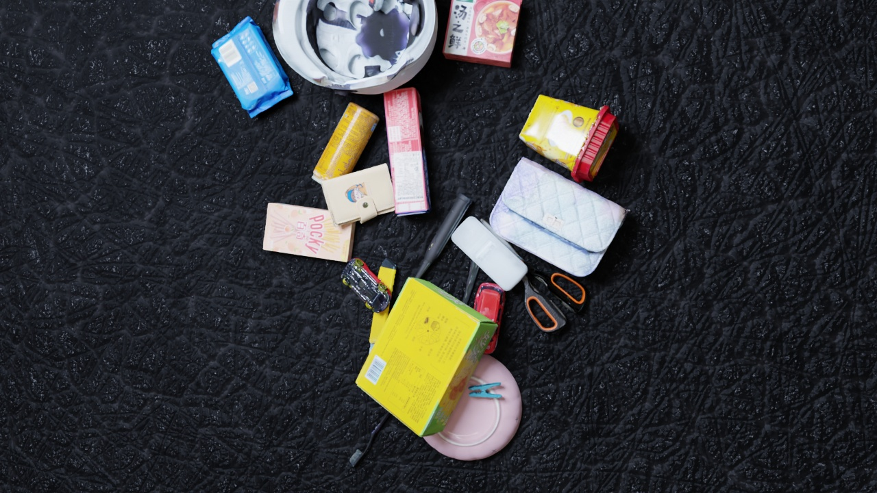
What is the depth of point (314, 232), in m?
1.089
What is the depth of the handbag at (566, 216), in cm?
100.9
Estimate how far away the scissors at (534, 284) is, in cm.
105.2
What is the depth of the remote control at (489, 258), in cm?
104.2
